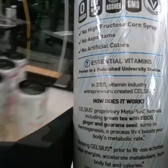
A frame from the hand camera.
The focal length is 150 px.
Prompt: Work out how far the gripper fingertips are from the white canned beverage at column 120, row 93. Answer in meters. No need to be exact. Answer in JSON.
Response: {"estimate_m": 0.04}

